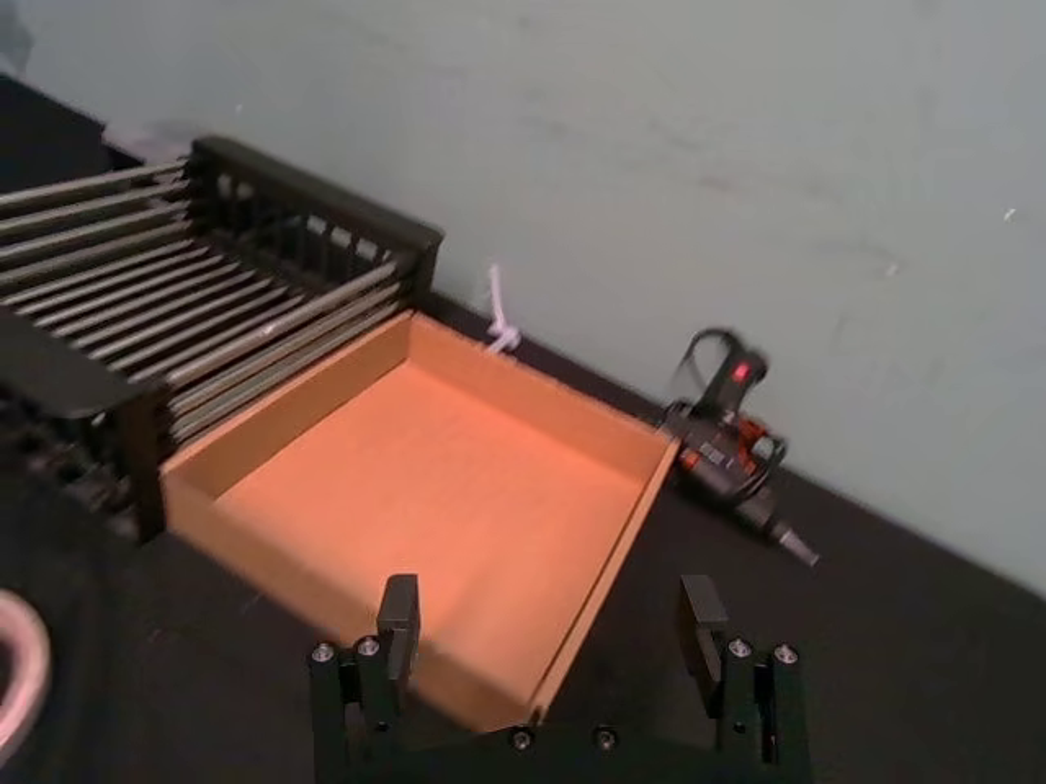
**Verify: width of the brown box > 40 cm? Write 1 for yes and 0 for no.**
0

